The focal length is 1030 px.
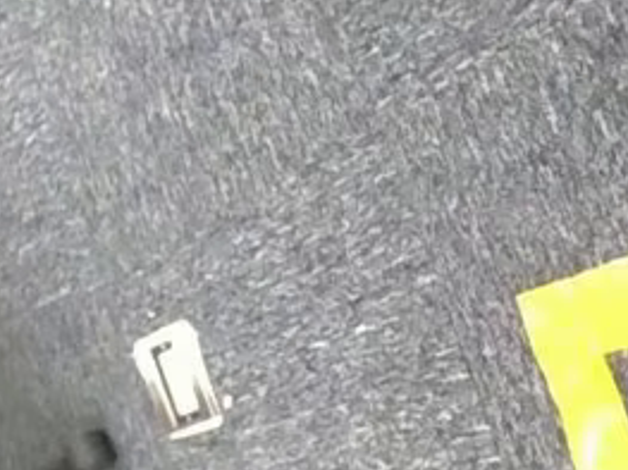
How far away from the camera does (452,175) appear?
698 mm

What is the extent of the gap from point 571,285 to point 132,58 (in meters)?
0.45

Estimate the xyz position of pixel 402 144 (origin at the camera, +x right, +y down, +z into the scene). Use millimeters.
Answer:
(63, -63, 724)

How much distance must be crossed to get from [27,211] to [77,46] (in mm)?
192

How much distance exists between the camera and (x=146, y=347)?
964mm

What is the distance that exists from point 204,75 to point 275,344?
226 mm

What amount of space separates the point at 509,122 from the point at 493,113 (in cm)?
1.5

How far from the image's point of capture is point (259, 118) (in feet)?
2.68

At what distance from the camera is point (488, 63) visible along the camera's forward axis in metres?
0.67

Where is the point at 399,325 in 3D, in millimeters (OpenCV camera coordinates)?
(64, 67, 749)

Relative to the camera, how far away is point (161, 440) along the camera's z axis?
97.0cm

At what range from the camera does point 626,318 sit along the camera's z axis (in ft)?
2.03

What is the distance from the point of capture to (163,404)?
3.143ft

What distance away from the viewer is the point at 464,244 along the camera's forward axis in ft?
2.29

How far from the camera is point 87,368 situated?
3.388 ft

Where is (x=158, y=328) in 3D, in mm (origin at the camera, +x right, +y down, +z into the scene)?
(-139, 85, 948)
